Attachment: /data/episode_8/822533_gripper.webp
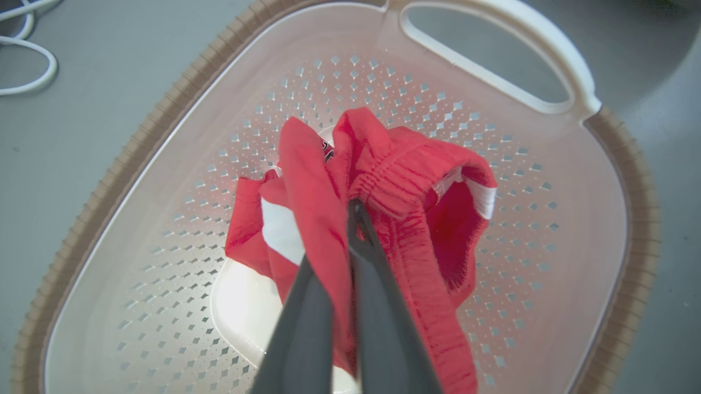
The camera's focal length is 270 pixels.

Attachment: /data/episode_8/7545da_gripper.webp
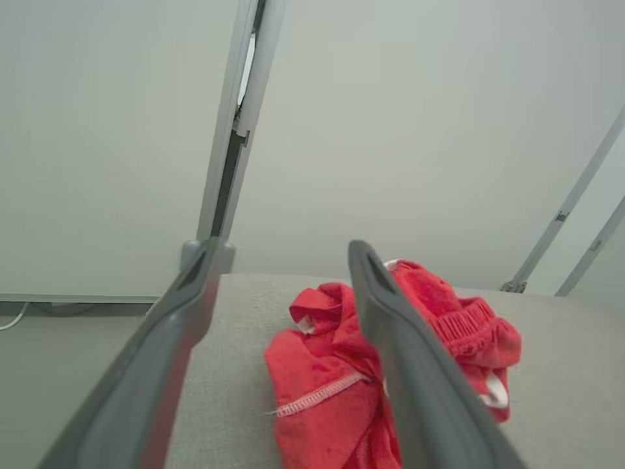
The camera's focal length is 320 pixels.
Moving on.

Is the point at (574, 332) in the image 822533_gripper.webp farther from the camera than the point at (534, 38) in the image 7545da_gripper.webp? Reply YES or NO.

NO

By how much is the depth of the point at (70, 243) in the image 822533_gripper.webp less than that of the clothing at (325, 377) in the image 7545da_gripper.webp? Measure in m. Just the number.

0.076

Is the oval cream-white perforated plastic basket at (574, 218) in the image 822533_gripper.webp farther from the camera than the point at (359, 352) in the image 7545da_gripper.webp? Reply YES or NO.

NO

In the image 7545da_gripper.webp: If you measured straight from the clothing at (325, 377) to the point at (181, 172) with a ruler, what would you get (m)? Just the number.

0.532

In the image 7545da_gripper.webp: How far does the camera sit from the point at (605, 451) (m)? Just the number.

0.320

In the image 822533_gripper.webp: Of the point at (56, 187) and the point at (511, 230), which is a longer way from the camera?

point at (56, 187)

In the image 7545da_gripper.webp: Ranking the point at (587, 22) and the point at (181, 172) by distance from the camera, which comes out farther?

point at (587, 22)

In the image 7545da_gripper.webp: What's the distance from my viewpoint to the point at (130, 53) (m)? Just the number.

0.488

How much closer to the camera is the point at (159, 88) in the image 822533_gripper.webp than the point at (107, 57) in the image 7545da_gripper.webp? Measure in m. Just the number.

0.173

